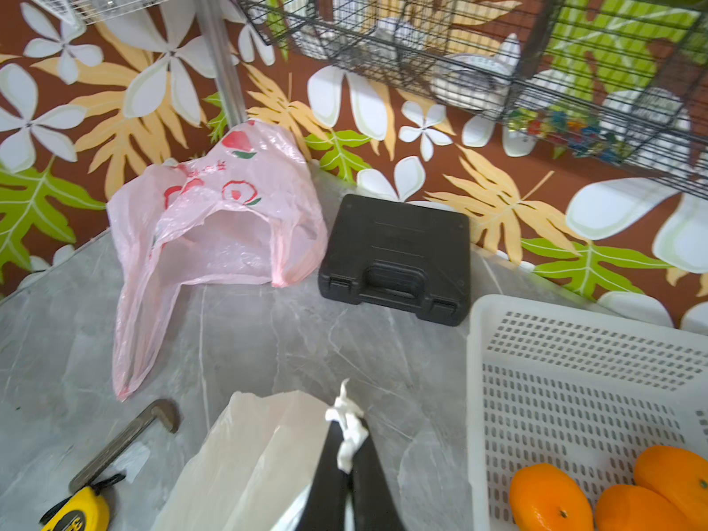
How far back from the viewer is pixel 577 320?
0.381 m

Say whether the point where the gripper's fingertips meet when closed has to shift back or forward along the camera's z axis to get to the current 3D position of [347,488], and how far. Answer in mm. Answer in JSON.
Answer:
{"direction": "back", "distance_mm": 24}

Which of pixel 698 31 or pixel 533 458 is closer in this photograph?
pixel 698 31

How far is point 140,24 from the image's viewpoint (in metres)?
0.517

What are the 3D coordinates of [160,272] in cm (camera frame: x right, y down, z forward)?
(-31.3, 1.1, 47.3)

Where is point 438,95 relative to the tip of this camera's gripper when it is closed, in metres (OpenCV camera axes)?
(0.094, -0.224, 0.233)

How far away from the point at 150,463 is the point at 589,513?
493 mm

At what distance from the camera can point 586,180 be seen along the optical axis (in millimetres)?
426

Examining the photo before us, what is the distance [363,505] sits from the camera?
6.2 centimetres

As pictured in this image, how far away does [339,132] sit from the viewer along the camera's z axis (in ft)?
2.043

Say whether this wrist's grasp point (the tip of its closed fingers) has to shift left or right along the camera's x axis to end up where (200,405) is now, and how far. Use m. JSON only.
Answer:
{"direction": "left", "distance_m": 0.208}

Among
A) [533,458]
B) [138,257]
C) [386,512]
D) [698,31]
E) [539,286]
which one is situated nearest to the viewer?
[386,512]

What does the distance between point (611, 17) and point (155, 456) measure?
27.24 inches

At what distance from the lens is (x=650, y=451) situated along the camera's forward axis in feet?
1.184

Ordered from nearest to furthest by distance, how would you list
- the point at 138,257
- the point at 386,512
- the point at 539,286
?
the point at 386,512 < the point at 138,257 < the point at 539,286

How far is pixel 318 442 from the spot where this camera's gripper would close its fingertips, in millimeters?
196

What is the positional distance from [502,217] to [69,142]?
0.770 m

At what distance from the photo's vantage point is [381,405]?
41.0 centimetres

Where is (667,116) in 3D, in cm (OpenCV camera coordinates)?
(34.4, -15.3, 33.6)

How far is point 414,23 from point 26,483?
735 mm

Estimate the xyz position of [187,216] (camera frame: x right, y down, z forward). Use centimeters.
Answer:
(-24.0, -6.6, 42.1)

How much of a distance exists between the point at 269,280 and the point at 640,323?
0.513 metres

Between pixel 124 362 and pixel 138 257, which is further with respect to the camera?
pixel 138 257

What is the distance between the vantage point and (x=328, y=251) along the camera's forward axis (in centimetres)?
47.6

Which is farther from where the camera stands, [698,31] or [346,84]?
[346,84]

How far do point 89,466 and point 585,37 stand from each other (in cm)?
73.8

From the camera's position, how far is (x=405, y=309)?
462 millimetres
